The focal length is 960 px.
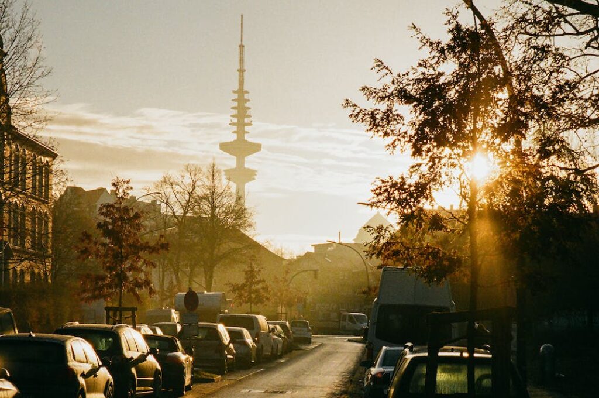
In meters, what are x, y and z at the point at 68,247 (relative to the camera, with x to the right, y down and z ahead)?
(-16.08, 3.40, 67.06)

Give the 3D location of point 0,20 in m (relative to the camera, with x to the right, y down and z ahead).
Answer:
(-9.37, -5.59, 30.19)

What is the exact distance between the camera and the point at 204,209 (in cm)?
6950

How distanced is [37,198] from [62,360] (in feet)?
70.1

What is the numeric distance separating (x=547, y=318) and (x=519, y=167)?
109 ft

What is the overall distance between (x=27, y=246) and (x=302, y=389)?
38794mm

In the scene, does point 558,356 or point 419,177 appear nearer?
point 419,177

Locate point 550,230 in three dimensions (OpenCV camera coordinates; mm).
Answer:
(3931, 500, 15094)

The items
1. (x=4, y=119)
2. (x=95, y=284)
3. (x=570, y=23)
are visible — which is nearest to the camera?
(x=570, y=23)

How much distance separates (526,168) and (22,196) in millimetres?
24813

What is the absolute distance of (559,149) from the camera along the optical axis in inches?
567

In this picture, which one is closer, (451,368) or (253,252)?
(451,368)

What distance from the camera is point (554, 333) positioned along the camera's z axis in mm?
43094

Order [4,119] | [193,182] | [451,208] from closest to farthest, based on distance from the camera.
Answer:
[451,208] → [4,119] → [193,182]

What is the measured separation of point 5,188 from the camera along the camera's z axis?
99.1 ft

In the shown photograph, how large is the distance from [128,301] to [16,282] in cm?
1473

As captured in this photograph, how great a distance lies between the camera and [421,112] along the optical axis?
16359 mm

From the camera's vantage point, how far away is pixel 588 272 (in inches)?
1448

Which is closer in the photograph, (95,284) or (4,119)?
(4,119)

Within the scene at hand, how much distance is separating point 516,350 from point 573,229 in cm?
211

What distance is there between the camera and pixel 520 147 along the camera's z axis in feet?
49.8

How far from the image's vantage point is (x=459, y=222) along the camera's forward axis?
16797mm

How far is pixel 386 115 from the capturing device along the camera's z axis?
1692 cm
